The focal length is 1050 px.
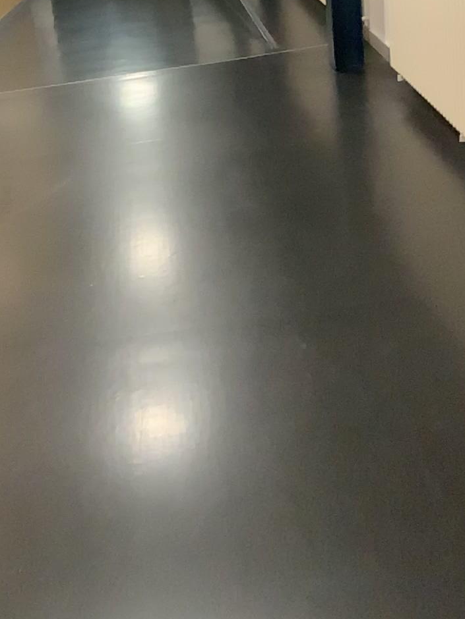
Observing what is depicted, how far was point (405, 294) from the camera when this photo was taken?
307 centimetres

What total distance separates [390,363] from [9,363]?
1056 millimetres

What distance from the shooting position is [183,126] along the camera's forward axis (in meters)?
4.77

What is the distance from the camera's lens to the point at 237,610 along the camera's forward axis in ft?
6.57

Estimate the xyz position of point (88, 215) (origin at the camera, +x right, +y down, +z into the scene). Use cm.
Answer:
(-54, -36, 393)

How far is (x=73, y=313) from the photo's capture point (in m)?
3.19

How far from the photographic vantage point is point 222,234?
3.60 m

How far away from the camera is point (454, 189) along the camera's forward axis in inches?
147

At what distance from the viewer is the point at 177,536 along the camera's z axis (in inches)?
87.1

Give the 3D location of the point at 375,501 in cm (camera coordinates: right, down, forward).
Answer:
(30, 40, 225)

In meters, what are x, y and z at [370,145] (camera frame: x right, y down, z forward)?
(0.55, -0.66, 4.23)

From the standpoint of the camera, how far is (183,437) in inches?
99.9

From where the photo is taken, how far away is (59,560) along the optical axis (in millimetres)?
2172
